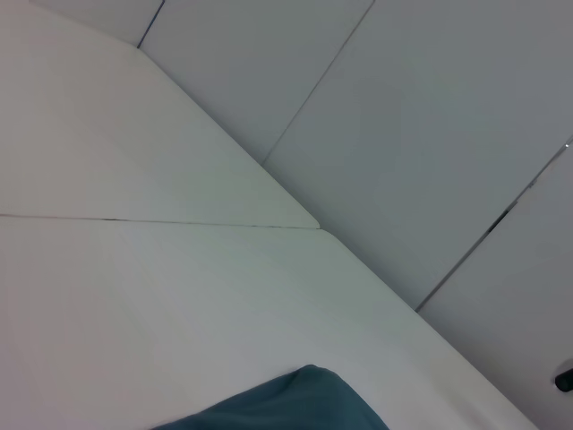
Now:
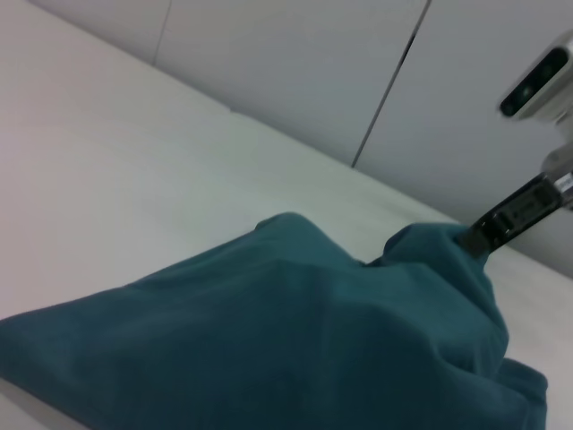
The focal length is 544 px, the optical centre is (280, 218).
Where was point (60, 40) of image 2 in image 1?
[193, 129]
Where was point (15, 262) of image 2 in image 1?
[144, 371]
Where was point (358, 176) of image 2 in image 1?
[421, 325]
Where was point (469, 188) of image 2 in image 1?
[524, 368]
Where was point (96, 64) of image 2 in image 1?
[218, 160]
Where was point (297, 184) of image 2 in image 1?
[366, 325]
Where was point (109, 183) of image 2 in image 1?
[217, 297]
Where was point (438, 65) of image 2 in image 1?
[521, 247]
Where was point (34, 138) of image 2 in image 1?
[166, 238]
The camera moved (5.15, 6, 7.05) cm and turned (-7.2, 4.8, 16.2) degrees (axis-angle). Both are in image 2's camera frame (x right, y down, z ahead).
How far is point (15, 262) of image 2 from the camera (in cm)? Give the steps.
In image 1: (144, 371)
Lens distortion: small
Corrected for the turn = (144, 371) rotated by (7.2, -4.8, -16.2) degrees = (139, 340)
Shift in x = 139 − 15 = 124 px
Pixels from centre = 139 − 280 = -141 px
Depth = (focal length × move right − pixels from centre × move ahead) / shift = (544 × 5.15 − (-141) × 7.05) / 124 = (2801.6 − (-994.05)) / 124 = 3795.65 / 124 = 30.6 cm
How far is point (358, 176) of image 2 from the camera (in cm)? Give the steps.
In image 1: (421, 325)
Lens distortion: small
Corrected for the turn = (421, 325) rotated by (7.2, -4.8, -16.2) degrees = (386, 219)
Shift in y = 219 − 176 = 43 px
Pixels from centre = 219 − 218 = 1 px
Depth = (focal length × move down − pixels from centre × move ahead) / shift = (544 × 6 − 1 × 7.05) / 43 = (3264 − 7.05) / 43 = 3256.95 / 43 = 75.7 cm
